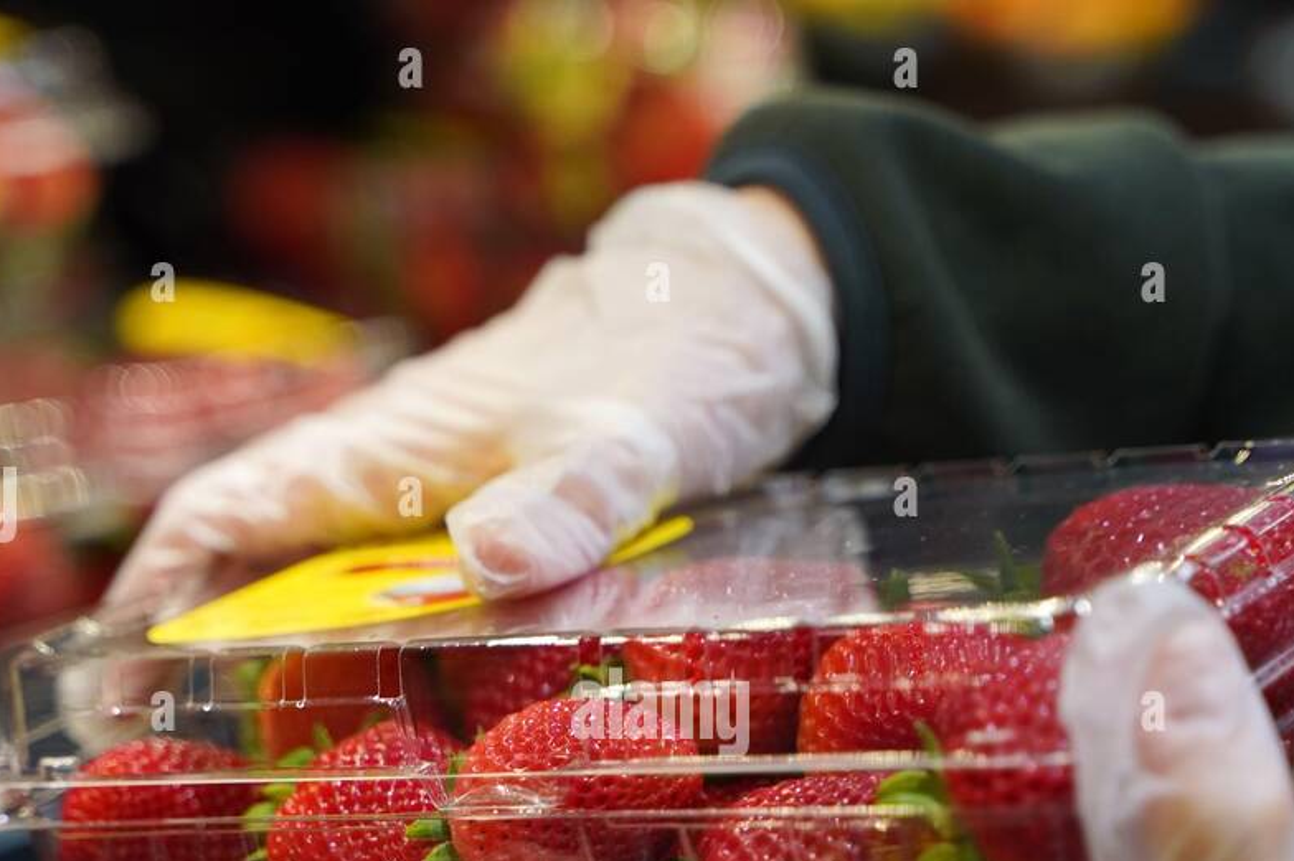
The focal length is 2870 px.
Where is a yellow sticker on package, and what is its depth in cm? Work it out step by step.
Position in the image: (358, 591)
Opposite edges: (147, 632), (689, 526)
Apparent size = √((689 − 147)² + (632 − 526)²) = 552 px
Actual size ≈ 7.6 cm
Distance from the camera = focal length × actual size / apparent size = 2870 × 7.6 / 552 = 39.5 cm
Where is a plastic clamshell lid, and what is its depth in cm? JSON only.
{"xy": [715, 594], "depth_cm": 36.7}
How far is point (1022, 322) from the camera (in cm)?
46.0
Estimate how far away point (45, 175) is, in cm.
58.4
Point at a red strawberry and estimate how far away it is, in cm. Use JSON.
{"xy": [1230, 566], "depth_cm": 34.5}
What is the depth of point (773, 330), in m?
0.428
